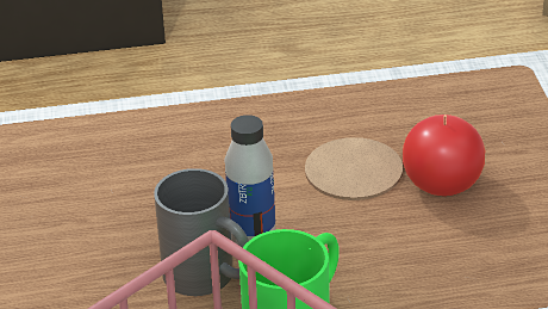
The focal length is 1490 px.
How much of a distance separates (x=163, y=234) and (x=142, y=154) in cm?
22.3

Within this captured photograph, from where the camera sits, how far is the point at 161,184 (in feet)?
4.486

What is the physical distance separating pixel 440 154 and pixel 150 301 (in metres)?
0.313

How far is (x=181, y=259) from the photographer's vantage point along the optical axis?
1.205 metres

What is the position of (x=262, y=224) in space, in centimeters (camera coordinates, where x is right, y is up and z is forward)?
(-1.1, -6.7, 142.5)

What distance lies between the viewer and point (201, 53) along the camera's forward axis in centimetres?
293.8

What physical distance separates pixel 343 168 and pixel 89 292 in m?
0.299

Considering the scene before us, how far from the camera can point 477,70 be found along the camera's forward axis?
1.670m

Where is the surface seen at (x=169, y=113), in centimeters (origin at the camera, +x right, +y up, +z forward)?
(-11.4, 4.4, 162.4)

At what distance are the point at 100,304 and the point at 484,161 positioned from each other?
0.476m

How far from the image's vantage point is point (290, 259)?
1.337 meters

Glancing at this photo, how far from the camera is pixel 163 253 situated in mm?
1377

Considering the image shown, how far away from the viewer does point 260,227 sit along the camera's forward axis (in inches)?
56.12

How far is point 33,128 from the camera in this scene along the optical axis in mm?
1611

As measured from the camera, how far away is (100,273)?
1418mm

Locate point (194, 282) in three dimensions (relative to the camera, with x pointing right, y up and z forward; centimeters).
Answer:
(-7.3, -11.7, 137.7)
